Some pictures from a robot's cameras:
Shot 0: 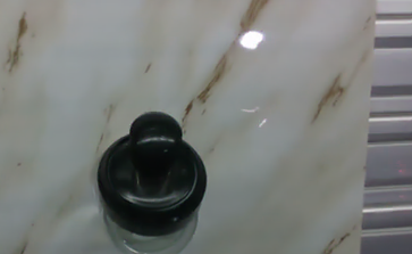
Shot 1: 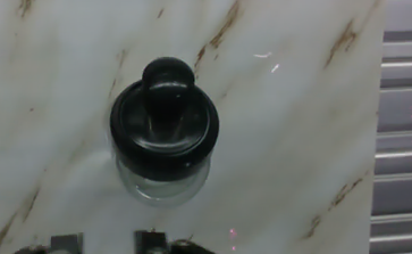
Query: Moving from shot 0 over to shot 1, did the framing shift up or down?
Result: down
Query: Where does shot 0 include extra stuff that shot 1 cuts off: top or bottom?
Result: top
